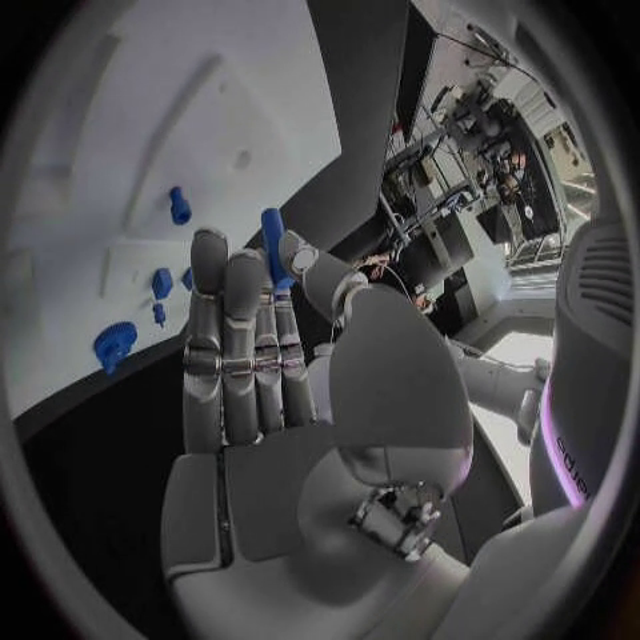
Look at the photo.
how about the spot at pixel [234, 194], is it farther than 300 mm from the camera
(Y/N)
N.
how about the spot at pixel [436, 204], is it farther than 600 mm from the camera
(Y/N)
Y.
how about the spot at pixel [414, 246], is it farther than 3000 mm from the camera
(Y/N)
N.
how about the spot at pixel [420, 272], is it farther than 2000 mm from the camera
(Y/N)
N.
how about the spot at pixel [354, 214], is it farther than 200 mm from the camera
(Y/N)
Y.
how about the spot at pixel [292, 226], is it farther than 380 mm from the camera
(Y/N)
N.
